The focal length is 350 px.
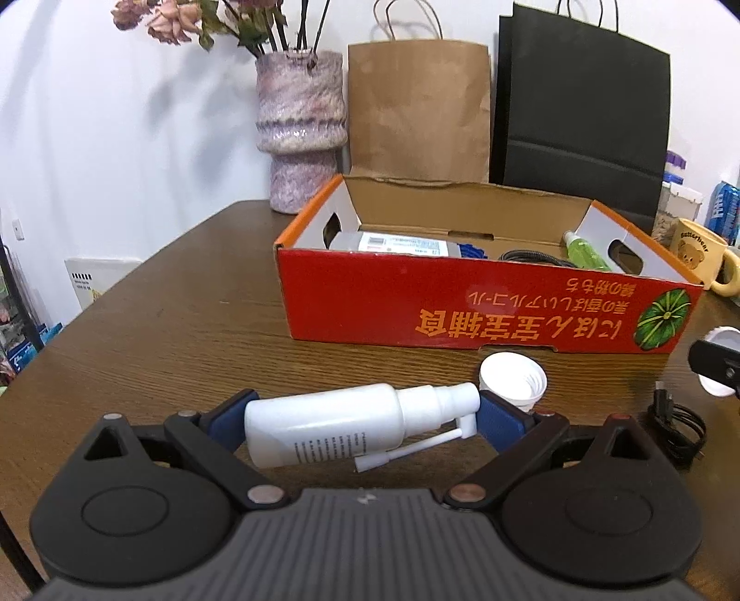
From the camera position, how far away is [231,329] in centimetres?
25.1

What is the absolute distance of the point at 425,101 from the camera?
1.336 ft

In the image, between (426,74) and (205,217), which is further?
(205,217)

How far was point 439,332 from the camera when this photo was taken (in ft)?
0.725

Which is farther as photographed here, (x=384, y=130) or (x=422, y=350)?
(x=384, y=130)

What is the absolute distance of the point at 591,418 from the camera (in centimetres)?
17.2

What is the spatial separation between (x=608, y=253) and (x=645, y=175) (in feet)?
0.575

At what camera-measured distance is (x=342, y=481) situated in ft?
0.489

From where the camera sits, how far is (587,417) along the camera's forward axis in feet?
0.567

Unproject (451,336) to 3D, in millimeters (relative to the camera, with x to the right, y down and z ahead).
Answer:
(54, 18, 222)

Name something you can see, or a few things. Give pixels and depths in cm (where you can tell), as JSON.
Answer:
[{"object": "white spray bottle", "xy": [342, 423], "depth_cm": 11.7}, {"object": "red cardboard box", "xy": [463, 301], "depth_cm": 20.5}, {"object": "flat grey pack", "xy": [393, 243], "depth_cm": 21.3}, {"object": "black cable", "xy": [678, 428]}]

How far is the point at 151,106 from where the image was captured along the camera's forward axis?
1.706 feet

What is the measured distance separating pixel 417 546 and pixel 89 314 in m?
0.364

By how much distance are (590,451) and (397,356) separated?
16.2 cm

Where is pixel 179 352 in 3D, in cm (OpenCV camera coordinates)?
(-13.8, 3.2, 22.5)

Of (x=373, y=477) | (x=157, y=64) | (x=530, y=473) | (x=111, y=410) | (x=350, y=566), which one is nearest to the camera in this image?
(x=350, y=566)

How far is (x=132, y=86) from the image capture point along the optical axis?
0.494 meters

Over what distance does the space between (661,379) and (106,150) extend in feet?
3.389
